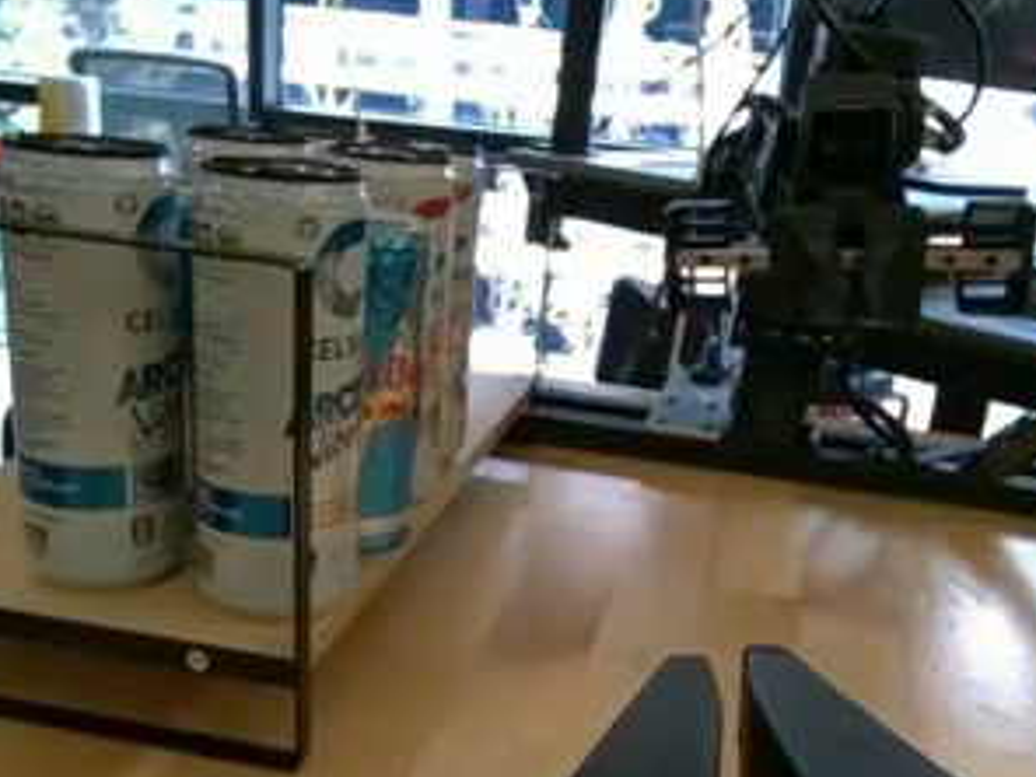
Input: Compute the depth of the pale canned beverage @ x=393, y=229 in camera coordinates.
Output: ~40.4 cm
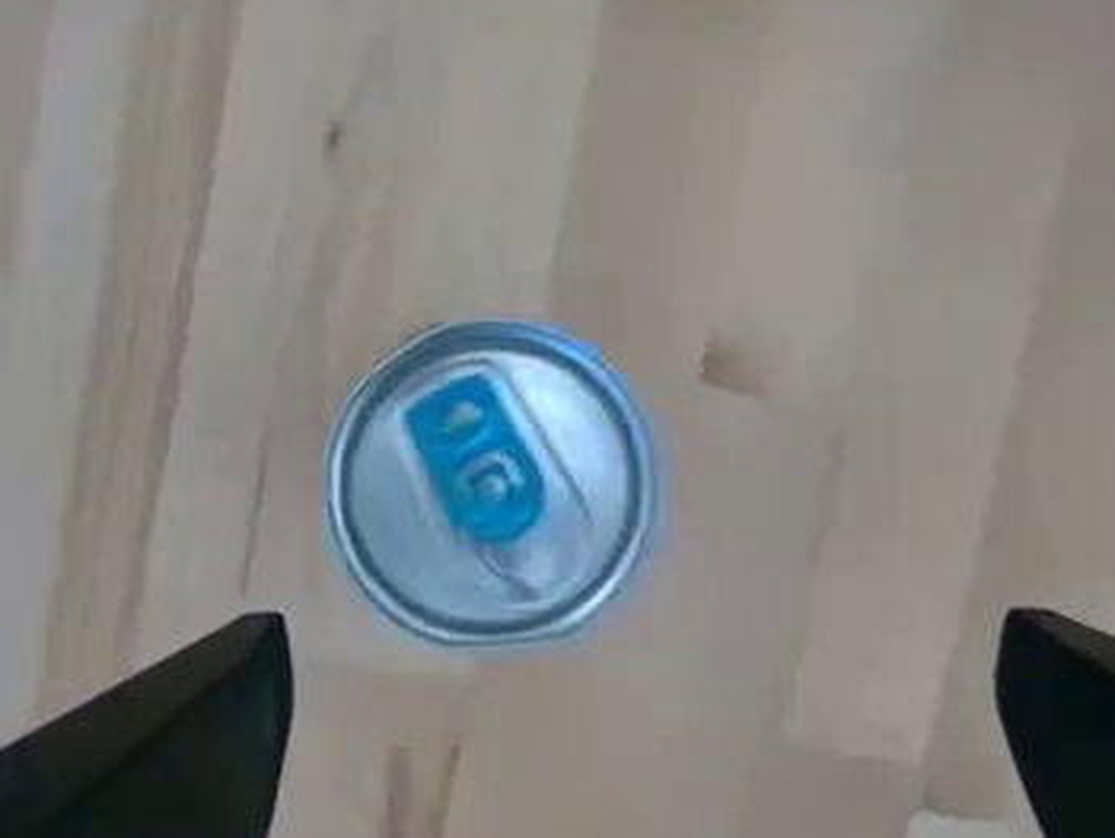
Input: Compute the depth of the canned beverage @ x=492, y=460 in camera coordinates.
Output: ~28.8 cm
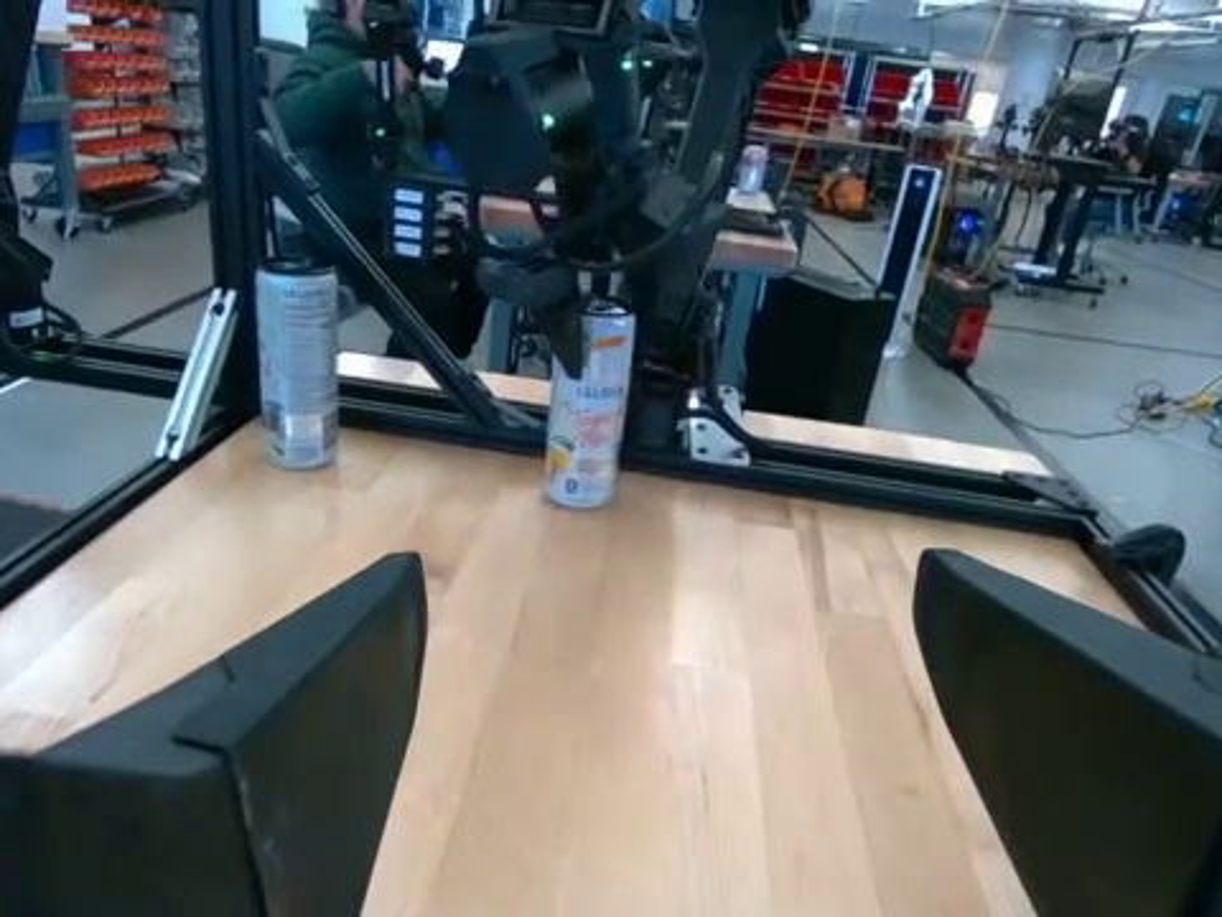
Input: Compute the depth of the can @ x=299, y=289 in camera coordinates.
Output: ~58.8 cm
